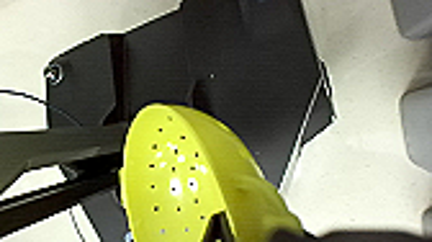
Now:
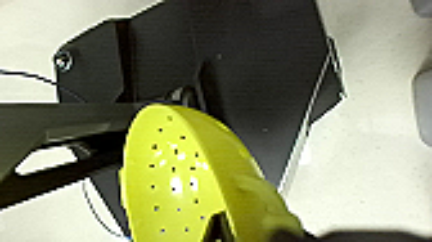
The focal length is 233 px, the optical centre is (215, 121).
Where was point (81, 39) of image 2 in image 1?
[73, 53]
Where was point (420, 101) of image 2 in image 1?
[407, 121]
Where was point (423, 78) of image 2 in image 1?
[409, 98]
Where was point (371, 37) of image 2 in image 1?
[360, 57]
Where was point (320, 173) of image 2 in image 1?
[311, 190]
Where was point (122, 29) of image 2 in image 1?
[116, 44]
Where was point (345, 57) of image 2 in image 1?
[335, 76]
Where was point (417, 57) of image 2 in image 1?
[404, 78]
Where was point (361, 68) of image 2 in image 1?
[350, 87]
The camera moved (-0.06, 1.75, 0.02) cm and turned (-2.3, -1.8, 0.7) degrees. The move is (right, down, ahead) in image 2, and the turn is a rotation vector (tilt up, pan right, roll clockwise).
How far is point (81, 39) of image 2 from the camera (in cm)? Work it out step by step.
Match in image 1: (73, 53)
Lens distortion: small
Corrected for the turn = (73, 53) rotated by (2.3, 1.8, -0.7) degrees = (80, 46)
Shift in y = 46 − 39 = 7 px, too small to triangulate
Depth by eye ≈ 59.9 cm
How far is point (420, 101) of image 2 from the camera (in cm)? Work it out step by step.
Match in image 1: (407, 121)
Lens distortion: small
Corrected for the turn = (407, 121) rotated by (2.3, 1.8, -0.7) degrees = (420, 109)
Shift in y = 109 − 101 = 8 px, too small to triangulate
Depth by eye ≈ 55.4 cm
